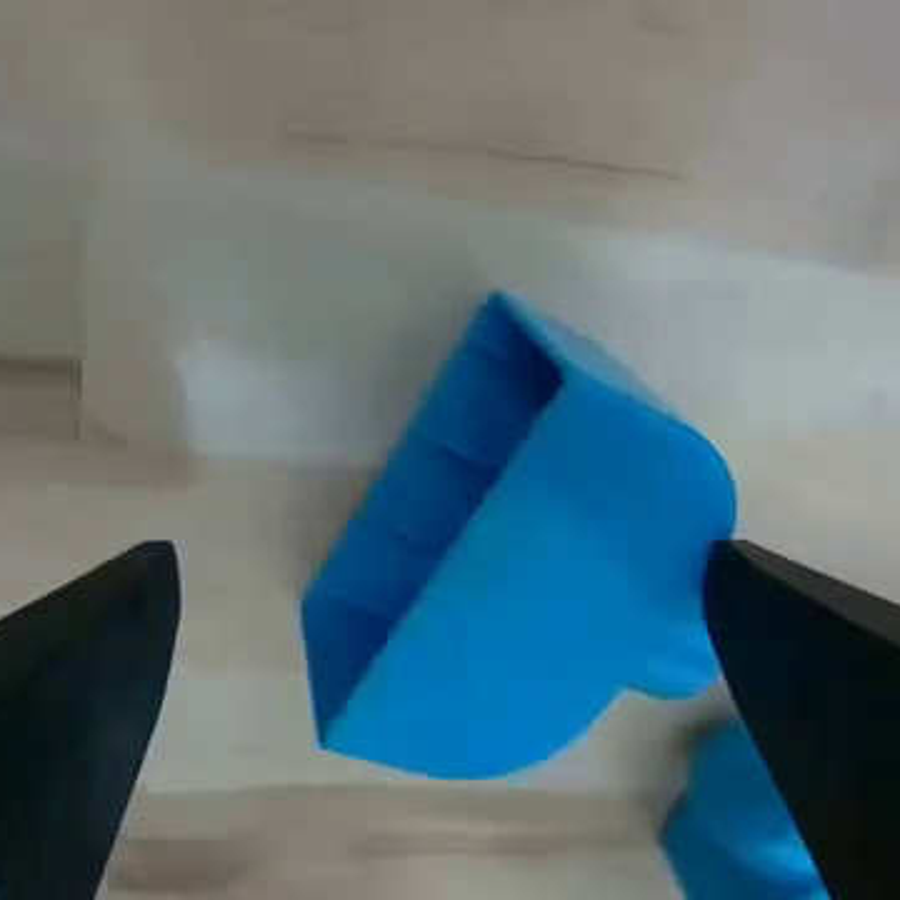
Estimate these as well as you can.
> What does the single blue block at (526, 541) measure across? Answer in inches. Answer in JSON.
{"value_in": 2.2}
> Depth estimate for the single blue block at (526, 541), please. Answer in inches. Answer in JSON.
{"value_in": 4.1}
